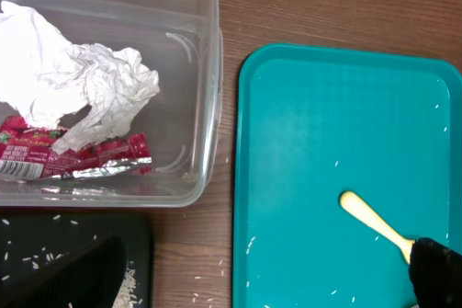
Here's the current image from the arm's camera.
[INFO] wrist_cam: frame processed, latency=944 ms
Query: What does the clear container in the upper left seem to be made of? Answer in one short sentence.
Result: It seems to be made of clear plastic.
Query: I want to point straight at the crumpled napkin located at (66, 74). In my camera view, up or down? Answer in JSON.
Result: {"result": "up"}
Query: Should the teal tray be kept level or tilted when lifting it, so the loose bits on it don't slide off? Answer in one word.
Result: Level
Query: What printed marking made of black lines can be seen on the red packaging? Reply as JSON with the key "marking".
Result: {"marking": "barcode"}
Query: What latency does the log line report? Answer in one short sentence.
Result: The reported latency is 944 ms.
